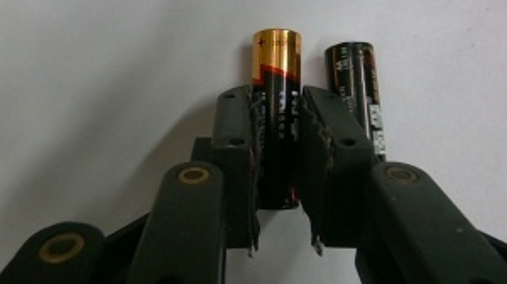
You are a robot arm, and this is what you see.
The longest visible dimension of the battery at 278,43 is 0.044 m.
